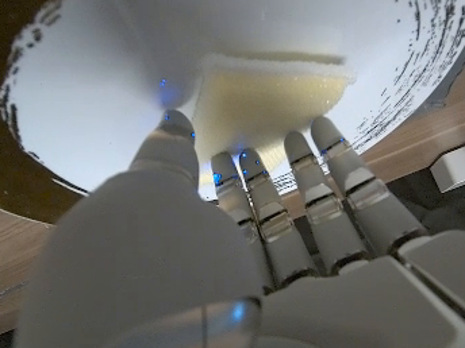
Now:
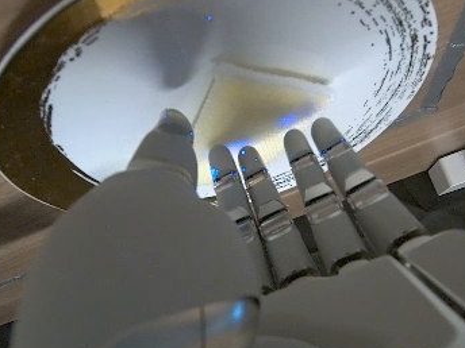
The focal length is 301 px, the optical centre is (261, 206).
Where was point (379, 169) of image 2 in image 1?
[379, 168]
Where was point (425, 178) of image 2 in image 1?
[427, 176]
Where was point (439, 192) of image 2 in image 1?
[443, 189]
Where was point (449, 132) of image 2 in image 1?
[453, 128]
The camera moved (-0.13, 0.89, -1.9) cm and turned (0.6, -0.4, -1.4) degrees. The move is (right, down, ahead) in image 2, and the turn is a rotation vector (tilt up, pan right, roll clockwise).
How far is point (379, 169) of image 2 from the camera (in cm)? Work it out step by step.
Match in image 1: (379, 168)
Lens distortion: small
Corrected for the turn = (379, 168) rotated by (-0.6, 0.4, 1.4) degrees = (382, 174)
Shift in y = 174 - 169 = 5 px, too small to triangulate
Depth by eye ~ 43.2 cm
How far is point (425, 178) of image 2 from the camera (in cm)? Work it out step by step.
Match in image 1: (427, 176)
Lens distortion: small
Corrected for the turn = (427, 176) rotated by (-0.6, 0.4, 1.4) degrees = (430, 183)
Shift in x = 430 - 425 = 5 px, too small to triangulate
Depth by eye ~ 52.9 cm
